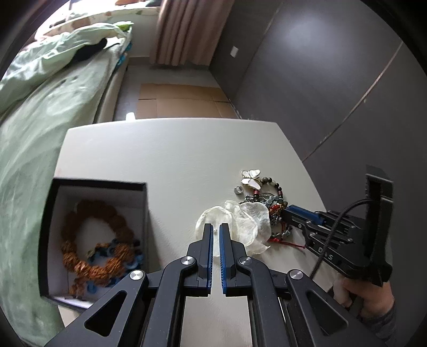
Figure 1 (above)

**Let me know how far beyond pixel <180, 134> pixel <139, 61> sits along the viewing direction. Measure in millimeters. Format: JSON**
{"result_mm": 880}

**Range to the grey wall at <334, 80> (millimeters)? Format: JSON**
{"result_mm": 424}

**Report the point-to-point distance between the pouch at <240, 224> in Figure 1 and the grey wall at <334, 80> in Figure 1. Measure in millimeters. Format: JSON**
{"result_mm": 689}

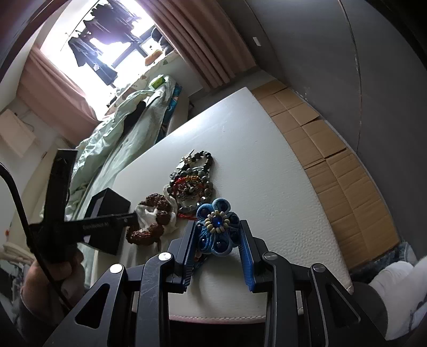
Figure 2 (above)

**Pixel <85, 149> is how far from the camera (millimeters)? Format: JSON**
{"result_mm": 1067}

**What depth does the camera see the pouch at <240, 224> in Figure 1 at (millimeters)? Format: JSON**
{"result_mm": 188}

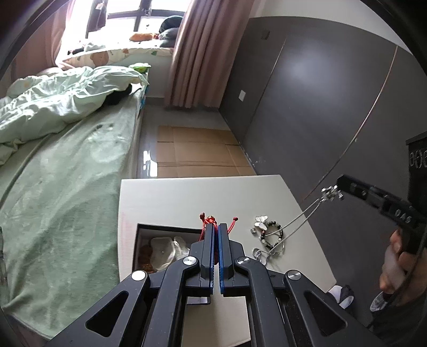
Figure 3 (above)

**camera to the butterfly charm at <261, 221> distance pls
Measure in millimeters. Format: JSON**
{"result_mm": 350}

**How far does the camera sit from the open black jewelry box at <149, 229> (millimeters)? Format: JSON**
{"result_mm": 228}

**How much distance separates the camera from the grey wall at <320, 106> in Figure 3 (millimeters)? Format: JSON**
{"result_mm": 620}

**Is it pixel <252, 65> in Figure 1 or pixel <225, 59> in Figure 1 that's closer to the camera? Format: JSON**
{"result": "pixel <252, 65> in Figure 1"}

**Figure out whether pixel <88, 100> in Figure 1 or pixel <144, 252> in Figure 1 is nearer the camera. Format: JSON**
{"result": "pixel <144, 252> in Figure 1"}

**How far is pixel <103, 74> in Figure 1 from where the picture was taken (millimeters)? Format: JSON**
{"result_mm": 364}

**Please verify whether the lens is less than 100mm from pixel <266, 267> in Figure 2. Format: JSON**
{"result": true}

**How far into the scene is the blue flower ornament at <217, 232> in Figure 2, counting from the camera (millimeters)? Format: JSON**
{"result_mm": 100}

